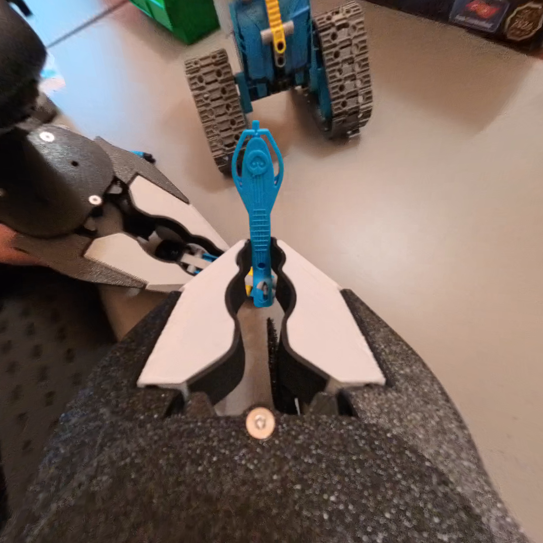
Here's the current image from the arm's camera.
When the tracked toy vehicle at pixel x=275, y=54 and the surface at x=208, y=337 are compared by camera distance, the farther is the tracked toy vehicle at pixel x=275, y=54.
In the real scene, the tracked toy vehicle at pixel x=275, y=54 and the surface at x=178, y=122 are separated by 167 millimeters, point to point.
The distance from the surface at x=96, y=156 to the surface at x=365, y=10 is 408 millimeters.
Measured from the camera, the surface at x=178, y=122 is 302 millimeters away.
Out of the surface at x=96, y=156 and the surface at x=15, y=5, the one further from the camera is the surface at x=15, y=5.
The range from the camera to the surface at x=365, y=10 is 329 millimeters.
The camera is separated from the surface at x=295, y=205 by 236 millimeters.
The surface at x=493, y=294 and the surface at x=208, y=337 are 211 millimeters apart.
